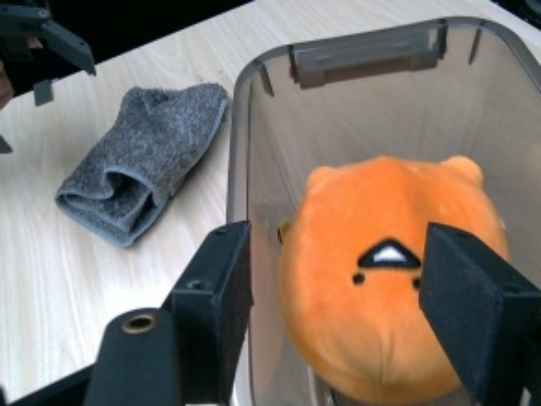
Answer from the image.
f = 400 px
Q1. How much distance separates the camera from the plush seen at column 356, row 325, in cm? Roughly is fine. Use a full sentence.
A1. From the viewpoint of this photo, the plush seen at column 356, row 325 is 18 centimetres away.

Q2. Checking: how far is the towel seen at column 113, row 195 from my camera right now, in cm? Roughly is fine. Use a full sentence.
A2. The towel seen at column 113, row 195 is at a depth of 36 centimetres.

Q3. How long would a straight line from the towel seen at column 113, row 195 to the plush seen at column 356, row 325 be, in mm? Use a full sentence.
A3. The distance separating the towel seen at column 113, row 195 and the plush seen at column 356, row 325 is roughly 275 millimetres.

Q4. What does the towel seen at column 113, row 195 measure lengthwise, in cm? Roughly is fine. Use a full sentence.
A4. The physical length of the towel seen at column 113, row 195 comes to roughly 17 centimetres.

